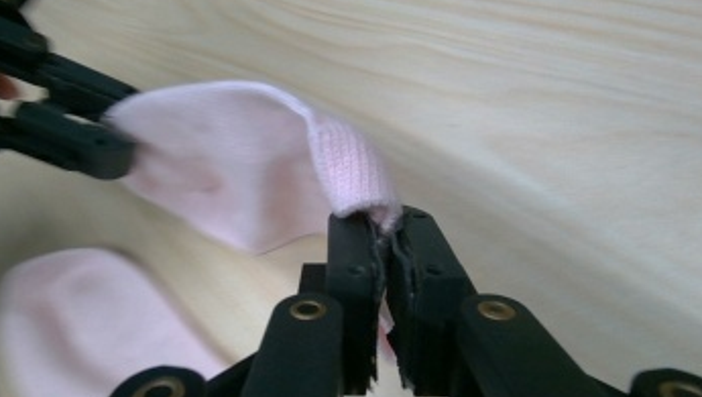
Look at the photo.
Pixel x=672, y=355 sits 117 millimeters from the camera.
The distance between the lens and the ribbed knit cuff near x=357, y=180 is 99 millimeters.
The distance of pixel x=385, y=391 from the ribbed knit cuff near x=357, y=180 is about 83 millimeters.
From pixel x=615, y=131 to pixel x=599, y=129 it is 5 millimeters.
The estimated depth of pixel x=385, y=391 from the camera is 145 millimeters.
